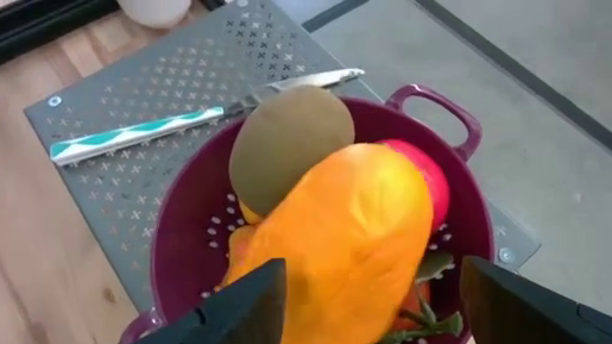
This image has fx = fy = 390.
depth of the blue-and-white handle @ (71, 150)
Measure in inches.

About 10.3 in from the camera.

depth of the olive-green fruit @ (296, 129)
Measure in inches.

About 6.4 in from the camera.

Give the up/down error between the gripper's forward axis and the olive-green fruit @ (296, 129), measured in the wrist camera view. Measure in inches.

Nudge it 1.2 in up.

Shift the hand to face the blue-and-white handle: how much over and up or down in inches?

7.8 in left and 0.1 in up, then it's aligned.

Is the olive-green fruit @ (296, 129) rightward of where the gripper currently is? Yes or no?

No.

